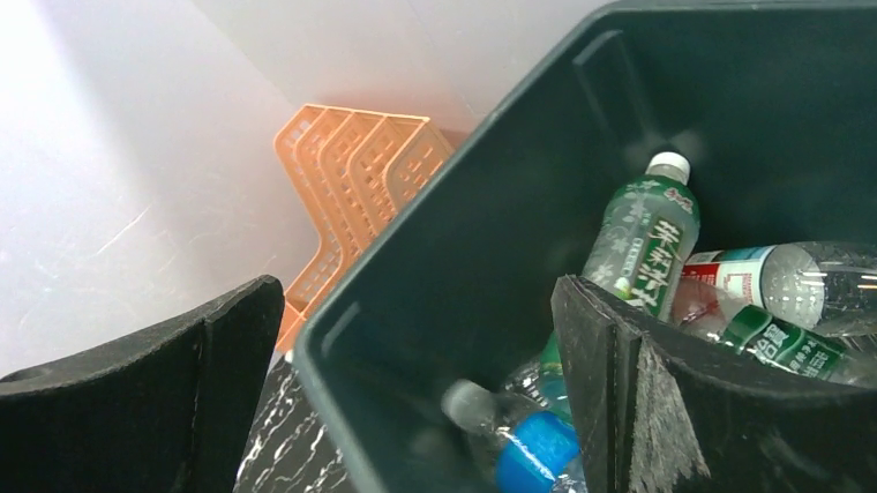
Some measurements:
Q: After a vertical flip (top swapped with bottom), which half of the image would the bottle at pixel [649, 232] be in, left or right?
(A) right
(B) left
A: (A)
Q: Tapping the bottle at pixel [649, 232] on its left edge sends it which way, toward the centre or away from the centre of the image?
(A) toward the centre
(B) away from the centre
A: (B)
